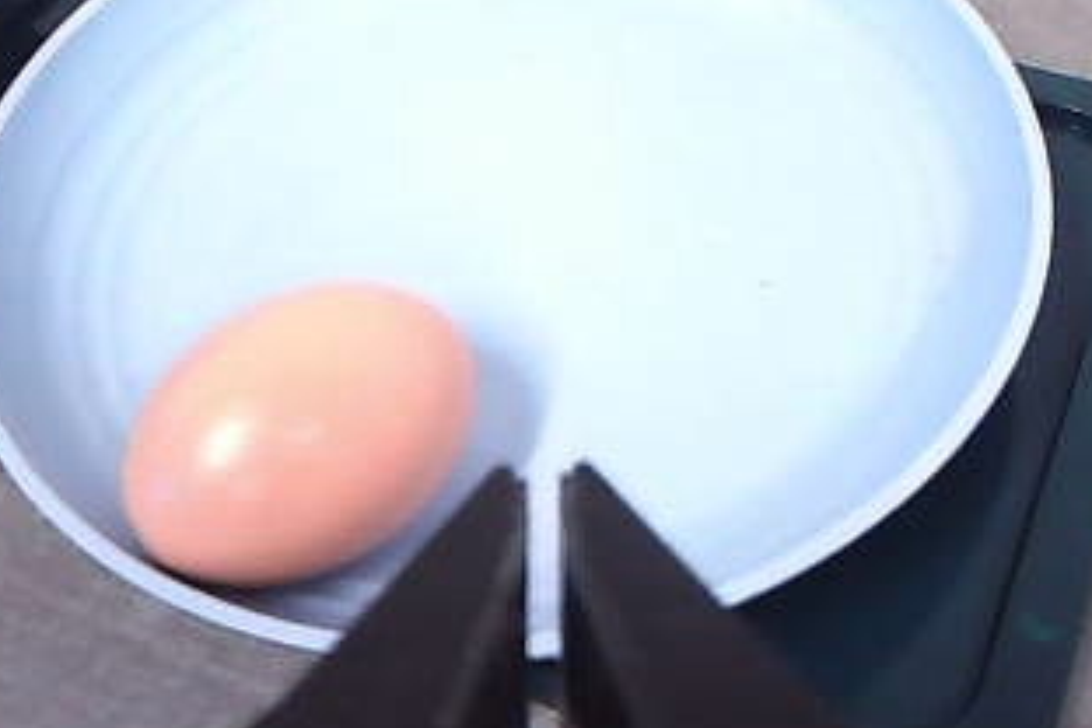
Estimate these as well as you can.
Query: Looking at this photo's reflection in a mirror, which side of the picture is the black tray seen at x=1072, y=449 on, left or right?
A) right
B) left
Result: B
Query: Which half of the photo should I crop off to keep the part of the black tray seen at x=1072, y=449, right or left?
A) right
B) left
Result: B
